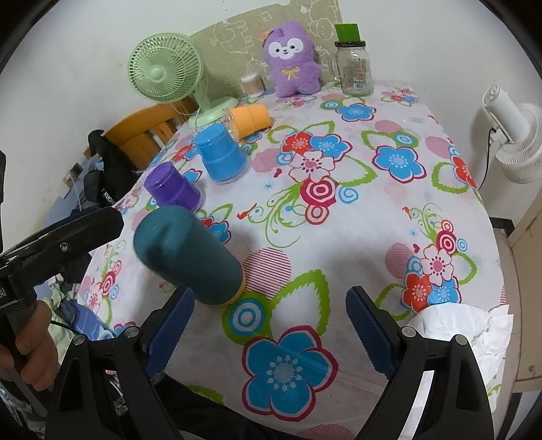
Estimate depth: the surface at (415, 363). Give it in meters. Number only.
0.049

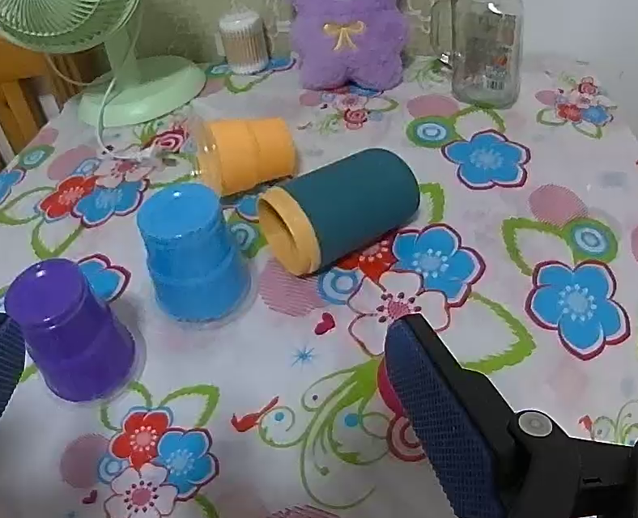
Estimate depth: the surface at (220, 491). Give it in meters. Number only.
0.250

